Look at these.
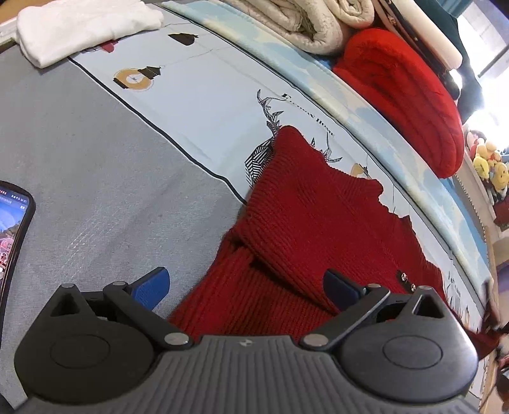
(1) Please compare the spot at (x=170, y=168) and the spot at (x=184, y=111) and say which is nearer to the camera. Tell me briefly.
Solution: It's the spot at (x=170, y=168).
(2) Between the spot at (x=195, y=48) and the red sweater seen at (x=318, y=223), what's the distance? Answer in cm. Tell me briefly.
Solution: About 38.7 cm, straight-line.
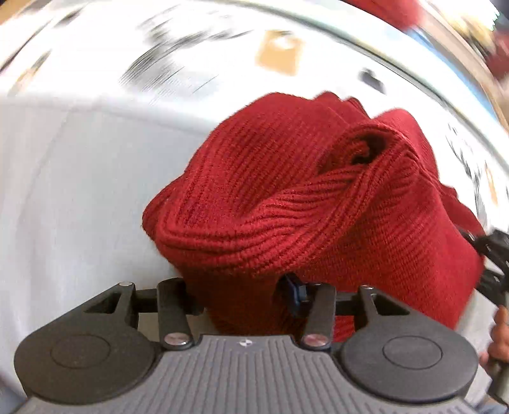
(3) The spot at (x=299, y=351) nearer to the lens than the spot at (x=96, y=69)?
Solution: Yes.
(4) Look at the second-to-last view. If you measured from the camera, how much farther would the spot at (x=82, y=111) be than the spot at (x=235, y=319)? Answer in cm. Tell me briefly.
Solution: Looks like 2.8 cm.
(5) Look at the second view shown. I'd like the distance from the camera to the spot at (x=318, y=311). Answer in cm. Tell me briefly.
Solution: It's roughly 7.5 cm from the lens.
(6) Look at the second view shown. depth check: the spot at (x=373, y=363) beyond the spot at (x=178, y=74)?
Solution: No.
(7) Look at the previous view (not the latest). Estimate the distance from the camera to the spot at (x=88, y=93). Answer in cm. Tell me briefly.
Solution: Roughly 22.9 cm from the viewpoint.
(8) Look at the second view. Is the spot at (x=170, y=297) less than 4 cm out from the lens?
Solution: No.
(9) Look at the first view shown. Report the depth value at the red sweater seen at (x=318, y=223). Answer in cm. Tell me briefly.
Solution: I'd say 26.3 cm.
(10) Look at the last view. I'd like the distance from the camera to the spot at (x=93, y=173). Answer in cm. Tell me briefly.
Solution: 19.2 cm or so.
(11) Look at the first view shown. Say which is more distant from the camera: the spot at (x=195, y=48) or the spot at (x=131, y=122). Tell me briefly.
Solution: The farther one is the spot at (x=195, y=48).
